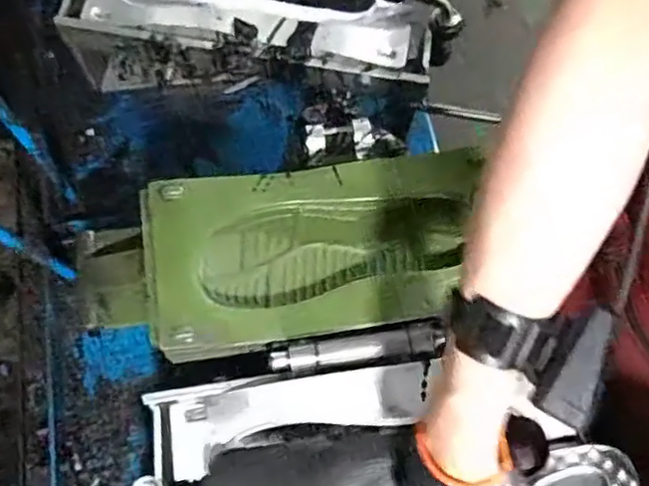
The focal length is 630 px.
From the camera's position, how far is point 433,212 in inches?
25.70

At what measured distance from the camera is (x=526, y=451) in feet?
1.446

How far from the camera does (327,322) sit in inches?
23.25

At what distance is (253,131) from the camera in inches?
33.74

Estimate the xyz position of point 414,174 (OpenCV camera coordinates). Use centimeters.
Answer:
(9.2, -6.9, 63.7)

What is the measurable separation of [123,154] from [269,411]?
44.8 cm

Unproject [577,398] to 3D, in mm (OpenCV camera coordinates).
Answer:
(144, 89, 356)

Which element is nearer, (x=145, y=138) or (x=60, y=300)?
(x=60, y=300)

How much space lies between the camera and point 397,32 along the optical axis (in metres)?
0.696

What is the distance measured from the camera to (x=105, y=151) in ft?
2.754

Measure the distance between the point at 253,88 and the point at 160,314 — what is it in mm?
388

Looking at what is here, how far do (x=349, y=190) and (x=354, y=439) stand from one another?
244 mm

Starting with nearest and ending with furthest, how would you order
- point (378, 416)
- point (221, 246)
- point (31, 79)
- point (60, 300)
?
point (378, 416) → point (221, 246) → point (60, 300) → point (31, 79)

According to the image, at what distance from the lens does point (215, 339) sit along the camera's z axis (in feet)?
1.863

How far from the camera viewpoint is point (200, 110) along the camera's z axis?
850mm

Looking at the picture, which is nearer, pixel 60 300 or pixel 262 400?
pixel 262 400

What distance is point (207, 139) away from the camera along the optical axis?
85.8 cm

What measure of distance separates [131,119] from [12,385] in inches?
37.81

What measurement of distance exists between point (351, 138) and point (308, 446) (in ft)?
0.996

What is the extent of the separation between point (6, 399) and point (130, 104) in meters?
0.983

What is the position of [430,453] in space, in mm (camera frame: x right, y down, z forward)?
(69, 137, 407)

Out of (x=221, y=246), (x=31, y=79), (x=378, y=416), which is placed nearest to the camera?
(x=378, y=416)

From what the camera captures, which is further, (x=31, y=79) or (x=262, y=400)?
(x=31, y=79)
